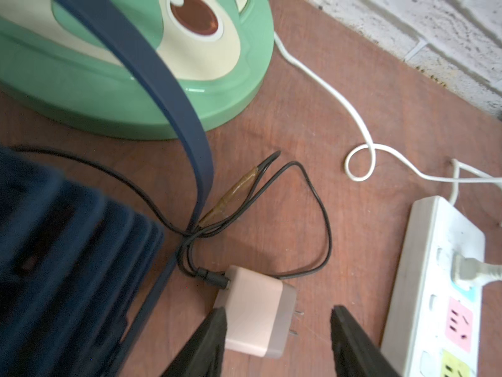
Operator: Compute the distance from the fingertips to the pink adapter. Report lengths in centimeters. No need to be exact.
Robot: Around 4cm.
